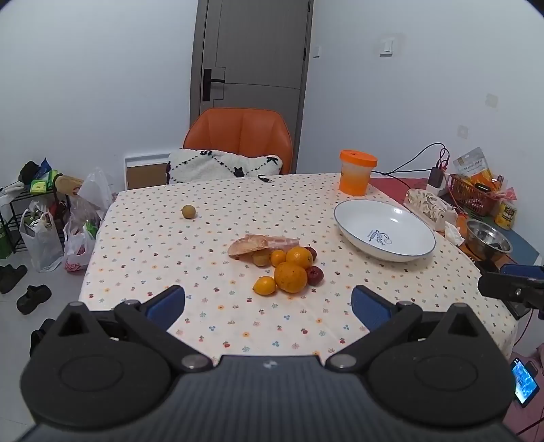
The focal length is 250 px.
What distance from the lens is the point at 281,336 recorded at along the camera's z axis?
0.872 ft

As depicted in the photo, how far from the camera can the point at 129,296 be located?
287 millimetres

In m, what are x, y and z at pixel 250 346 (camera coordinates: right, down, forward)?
(-0.021, 0.127, 0.250)

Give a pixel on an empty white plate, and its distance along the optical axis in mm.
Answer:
[384, 231], 482 mm

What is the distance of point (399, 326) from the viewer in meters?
0.073

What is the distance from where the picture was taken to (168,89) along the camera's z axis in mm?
1446

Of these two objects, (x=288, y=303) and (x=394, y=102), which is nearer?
(x=288, y=303)

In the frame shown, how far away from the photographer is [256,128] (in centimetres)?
106.9

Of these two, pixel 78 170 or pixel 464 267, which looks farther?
pixel 78 170

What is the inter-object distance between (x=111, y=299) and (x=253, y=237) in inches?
8.76

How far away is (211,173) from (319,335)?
2.713 ft

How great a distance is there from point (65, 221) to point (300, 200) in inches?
69.05

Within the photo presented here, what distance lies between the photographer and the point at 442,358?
50 mm

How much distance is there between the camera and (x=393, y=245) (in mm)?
438

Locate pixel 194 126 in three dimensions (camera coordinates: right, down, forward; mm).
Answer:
(-332, -443, 1023)

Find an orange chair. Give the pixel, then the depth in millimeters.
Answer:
[239, 136], 1089 millimeters

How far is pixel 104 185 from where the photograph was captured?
1356 mm

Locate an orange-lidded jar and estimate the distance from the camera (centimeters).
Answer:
(356,171), 61.5 centimeters

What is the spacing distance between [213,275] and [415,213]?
0.523 m
